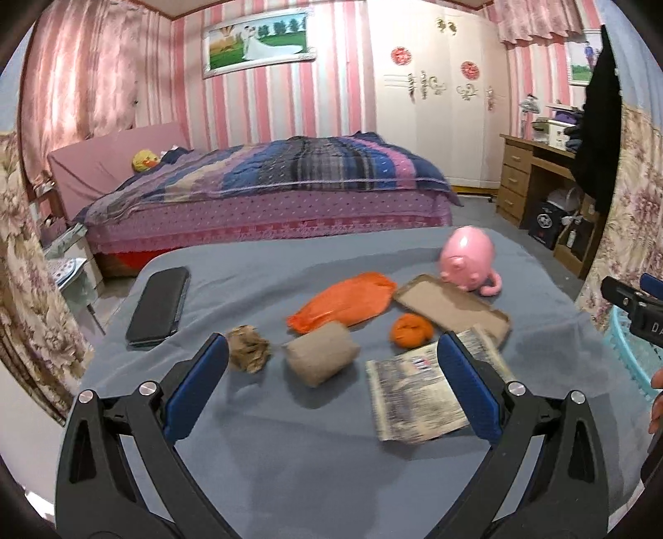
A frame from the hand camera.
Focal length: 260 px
Along the camera's viewing axis, the surface at 487,223 is 1.77 m out.
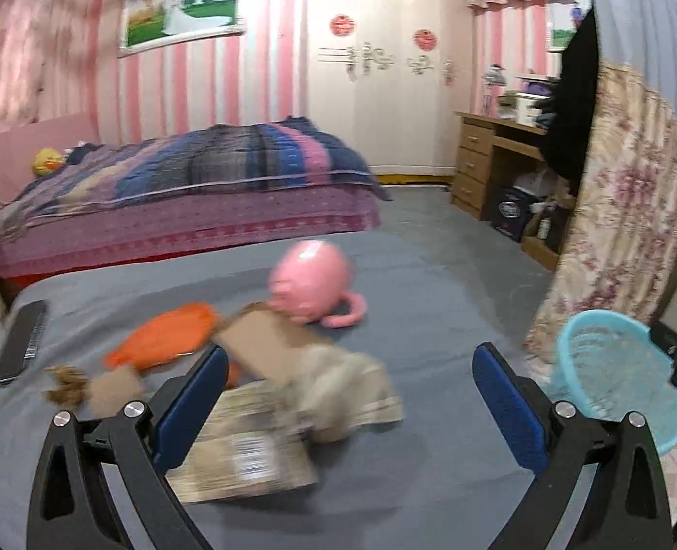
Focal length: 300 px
Along the camera's viewing axis, the surface at 430,188 is 2.56 m out.
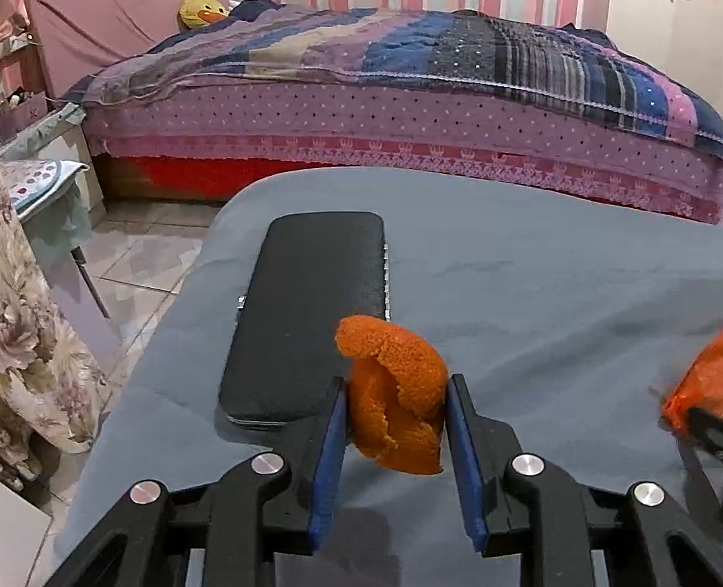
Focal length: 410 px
Along the camera's viewing axis, the surface at 149,353 is 0.22 m out.
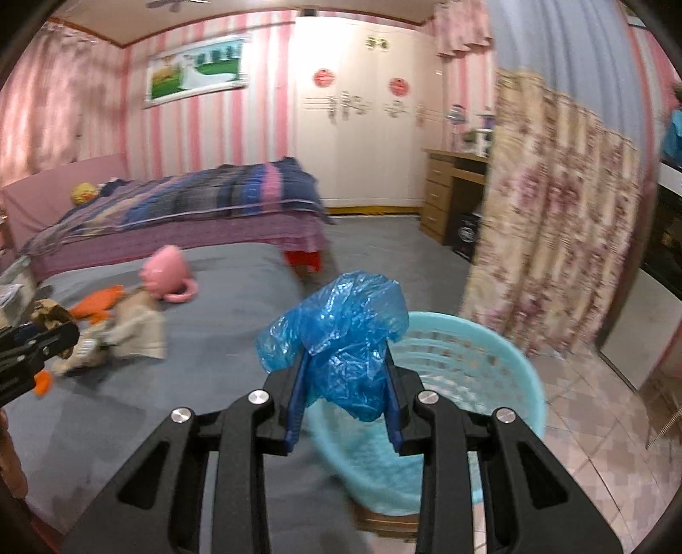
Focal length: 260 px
Along the camera's viewing axis, the surface at 464,146 is 1.91 m out.
